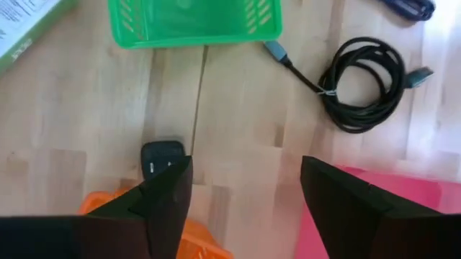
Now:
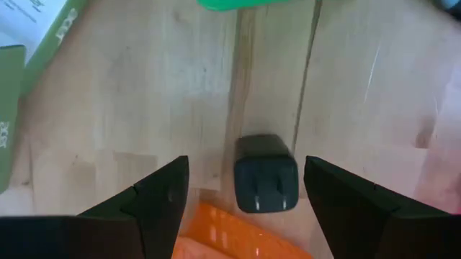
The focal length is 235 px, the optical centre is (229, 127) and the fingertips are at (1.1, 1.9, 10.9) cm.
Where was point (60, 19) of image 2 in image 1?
[17, 44]
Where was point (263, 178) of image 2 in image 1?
[160, 156]
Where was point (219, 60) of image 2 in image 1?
[139, 83]
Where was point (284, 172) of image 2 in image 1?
[174, 151]
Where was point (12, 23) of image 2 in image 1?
out of view
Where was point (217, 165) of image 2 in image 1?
[135, 159]
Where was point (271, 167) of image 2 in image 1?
[165, 148]
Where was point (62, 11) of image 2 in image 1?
[20, 39]
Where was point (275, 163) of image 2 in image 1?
[168, 146]
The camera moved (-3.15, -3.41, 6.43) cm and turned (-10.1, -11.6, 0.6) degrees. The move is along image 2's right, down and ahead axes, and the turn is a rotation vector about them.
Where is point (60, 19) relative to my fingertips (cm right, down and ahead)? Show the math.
Match in image 1: (17, 44)
Lens distortion: small
With the camera's turn undone = (17, 44) rotated by (10.1, 11.6, -0.6) degrees = (78, 12)
Disparity in x = 78 - 60 = 18 px
Pixels from centre = 78 - 229 = -151 px
Depth = (focal length × move right - pixels from centre × move ahead) / disparity = (235 × (-3.15) - (-151) × 6.43) / 18 = (-740.25 - (-970.93)) / 18 = 230.68 / 18 = 12.8 cm
Right of the camera ≈ -9.4 cm
Down from the camera ≈ -6.0 cm
Offset = (right, down, depth) - fingertips = (-9.4, -6.0, 12.8) - (1.1, 1.9, 10.9) = (-10.5, -7.9, 1.9) cm
Would closing now pinch that exact spot? no
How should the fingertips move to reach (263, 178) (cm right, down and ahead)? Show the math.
Match in image 1: (160, 156)
Lens distortion: small
With the camera's turn undone = (160, 156) rotated by (10.1, 11.6, -0.6) degrees = (210, 114)
Disparity in y = 114 - 178 = -64 px
Pixels from centre = 114 - 127 = -13 px
Depth = (focal length × move down - pixels from centre × move ahead) / disparity = (235 × (-3.41) - (-13) × 6.43) / (-64) = (-801.35 - (-83.59)) / (-64) = -717.76 / (-64) = 11.2 cm
Right of the camera = (x - centre x) × depth / focal length = (263 - 229) × 11.2 / 235 = 1.6 cm
Down from the camera = (y - centre y) × depth / focal length = (178 - 127) × 11.2 / 235 = 2.4 cm
Offset = (right, down, depth) - fingertips = (1.6, 2.4, 11.2) - (1.1, 1.9, 10.9) = (0.5, 0.5, 0.3) cm
Would closing now pinch that exact spot? yes
